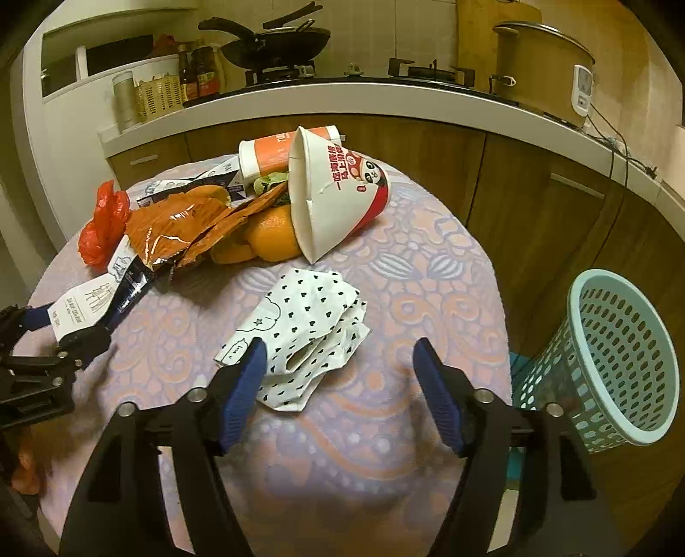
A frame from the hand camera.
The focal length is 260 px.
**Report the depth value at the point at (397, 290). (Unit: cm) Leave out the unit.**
17.4

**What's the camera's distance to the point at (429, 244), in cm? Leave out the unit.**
21.0

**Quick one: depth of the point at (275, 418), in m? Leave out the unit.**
0.118

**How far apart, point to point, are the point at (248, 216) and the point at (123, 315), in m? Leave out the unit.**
0.139

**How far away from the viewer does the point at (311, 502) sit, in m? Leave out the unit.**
0.088

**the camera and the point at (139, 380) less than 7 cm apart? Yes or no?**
No.

